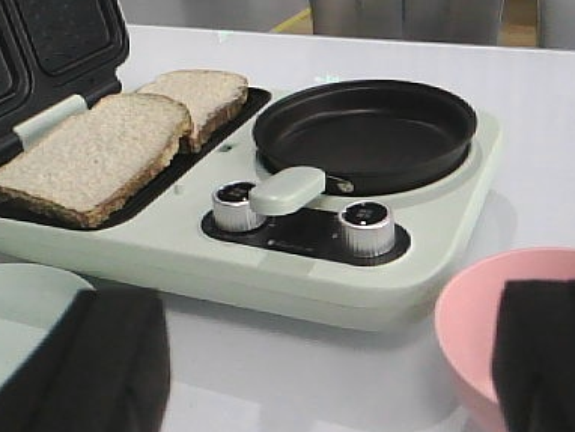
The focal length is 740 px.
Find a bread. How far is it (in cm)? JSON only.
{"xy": [82, 170], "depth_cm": 51.4}
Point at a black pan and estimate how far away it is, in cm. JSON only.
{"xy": [383, 136], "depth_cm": 57.1}
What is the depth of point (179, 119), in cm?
55.0
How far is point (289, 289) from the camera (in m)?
0.419
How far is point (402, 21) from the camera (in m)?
1.876
